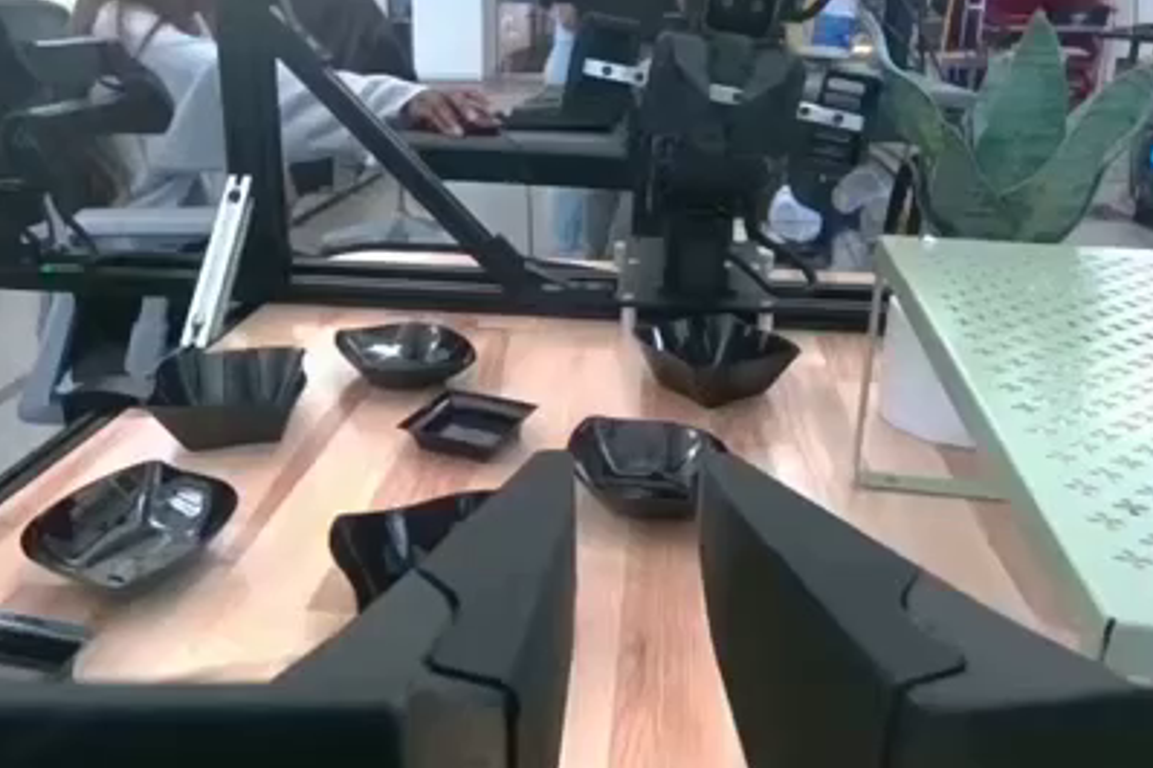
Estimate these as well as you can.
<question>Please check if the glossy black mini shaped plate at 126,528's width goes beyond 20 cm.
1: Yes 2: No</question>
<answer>2</answer>
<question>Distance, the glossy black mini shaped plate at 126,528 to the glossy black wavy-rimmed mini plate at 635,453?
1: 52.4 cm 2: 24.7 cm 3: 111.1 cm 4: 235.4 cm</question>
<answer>2</answer>
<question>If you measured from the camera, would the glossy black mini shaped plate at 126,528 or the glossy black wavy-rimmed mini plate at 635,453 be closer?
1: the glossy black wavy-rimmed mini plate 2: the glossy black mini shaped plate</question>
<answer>2</answer>
